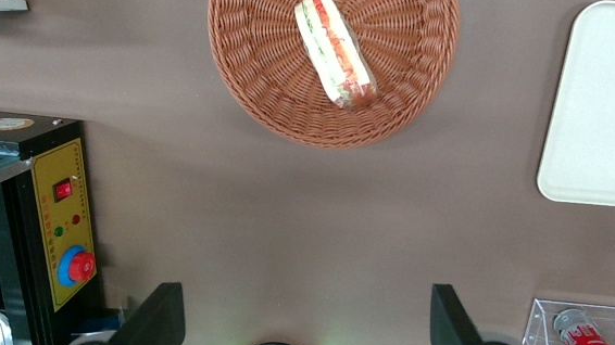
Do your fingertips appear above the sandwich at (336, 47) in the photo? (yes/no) No
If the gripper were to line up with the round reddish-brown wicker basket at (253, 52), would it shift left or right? Left
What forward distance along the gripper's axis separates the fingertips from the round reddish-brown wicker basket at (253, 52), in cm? About 40.7 centimeters
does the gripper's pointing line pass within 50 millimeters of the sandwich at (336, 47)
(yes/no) No
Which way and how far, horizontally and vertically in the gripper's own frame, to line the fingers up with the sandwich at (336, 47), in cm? Right: 0.8 centimeters, then up: 11.9 centimeters
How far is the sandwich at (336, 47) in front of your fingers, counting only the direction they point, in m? About 0.320 meters
